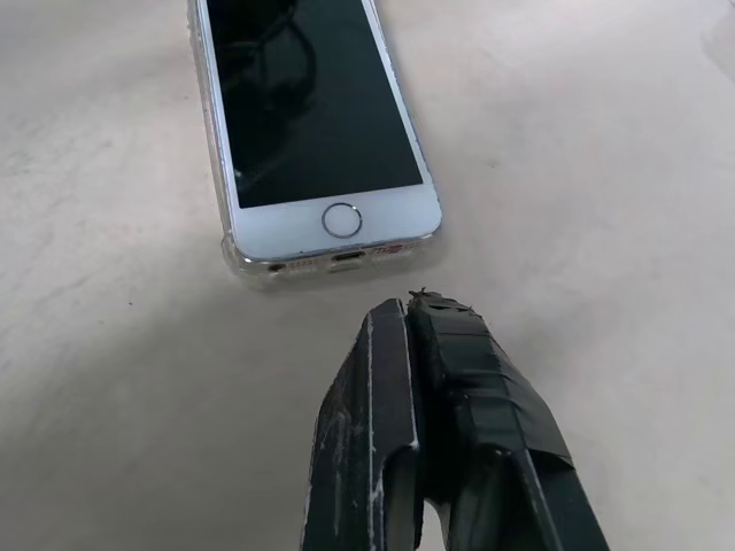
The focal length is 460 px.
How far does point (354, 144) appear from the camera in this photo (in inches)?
5.09

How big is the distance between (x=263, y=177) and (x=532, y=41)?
0.12m

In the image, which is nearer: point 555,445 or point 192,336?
point 555,445

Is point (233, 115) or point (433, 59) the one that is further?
point (433, 59)

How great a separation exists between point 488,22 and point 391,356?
0.15 m

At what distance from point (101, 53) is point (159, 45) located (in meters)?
0.02

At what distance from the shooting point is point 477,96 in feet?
0.51

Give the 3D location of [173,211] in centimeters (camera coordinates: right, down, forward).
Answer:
(-5.2, -1.8, 12.5)

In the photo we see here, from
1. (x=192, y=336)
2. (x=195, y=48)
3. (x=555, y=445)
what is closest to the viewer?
(x=555, y=445)

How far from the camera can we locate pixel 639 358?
0.435ft

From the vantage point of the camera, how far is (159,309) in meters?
0.12

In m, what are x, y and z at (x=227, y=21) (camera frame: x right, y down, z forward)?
(-0.041, -0.077, 0.137)

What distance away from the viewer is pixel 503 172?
14.7 cm

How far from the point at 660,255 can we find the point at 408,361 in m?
0.12

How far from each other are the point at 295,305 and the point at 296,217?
23 millimetres

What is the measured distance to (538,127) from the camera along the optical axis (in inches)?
6.13

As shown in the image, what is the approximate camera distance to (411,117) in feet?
0.48

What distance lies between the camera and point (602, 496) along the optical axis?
116 mm

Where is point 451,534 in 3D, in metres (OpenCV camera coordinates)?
(0.013, 0.039, 0.067)

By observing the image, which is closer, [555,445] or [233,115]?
[555,445]

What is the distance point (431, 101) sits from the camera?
5.93 inches

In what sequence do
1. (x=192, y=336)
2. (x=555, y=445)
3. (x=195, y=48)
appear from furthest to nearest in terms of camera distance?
(x=195, y=48), (x=192, y=336), (x=555, y=445)

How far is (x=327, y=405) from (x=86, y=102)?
121 mm
